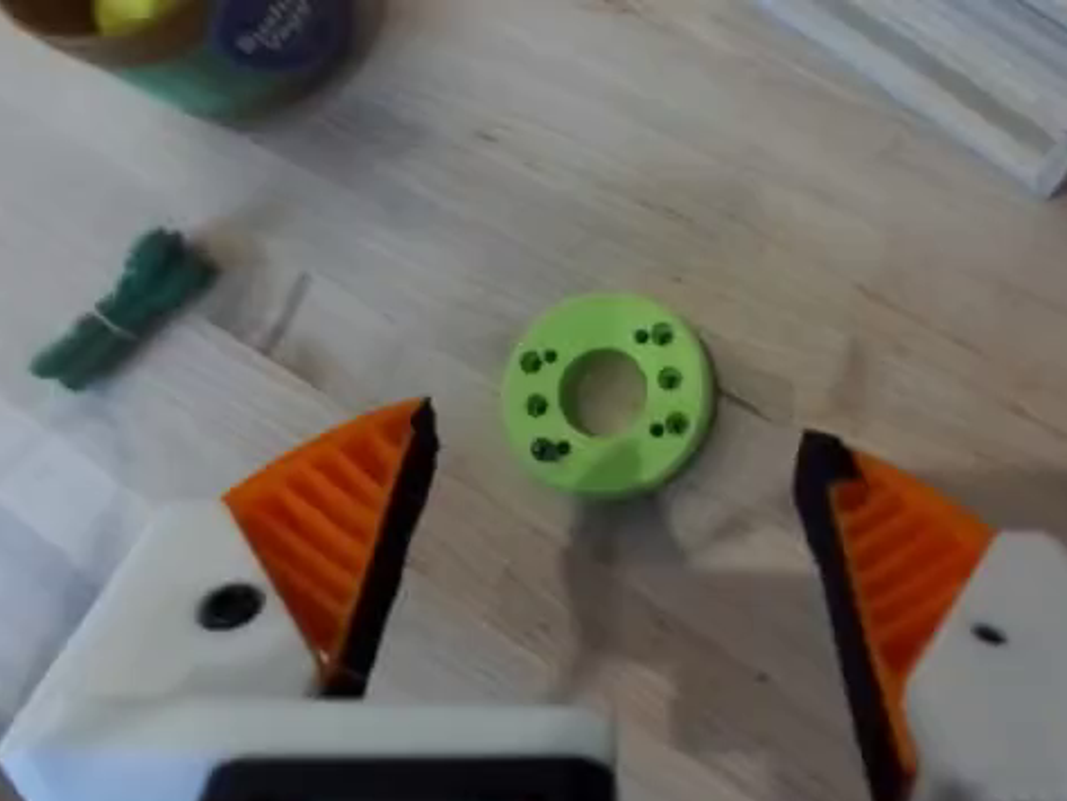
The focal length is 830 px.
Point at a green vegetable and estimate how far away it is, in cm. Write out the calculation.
Location: (118, 305)
Edge pixels: (66, 387), (190, 244)
Apparent size = sqrt((190 - 66)^2 + (387 - 244)^2) = 189 px
Real size ≈ 9.5 cm
Distance from the camera = focal length * real size / apparent size = 830 * 9.5 / 189 = 41.7 cm
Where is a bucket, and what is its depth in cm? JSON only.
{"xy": [208, 46], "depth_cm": 35.6}
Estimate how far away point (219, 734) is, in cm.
11.3
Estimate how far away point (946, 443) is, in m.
0.329
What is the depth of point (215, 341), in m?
0.415
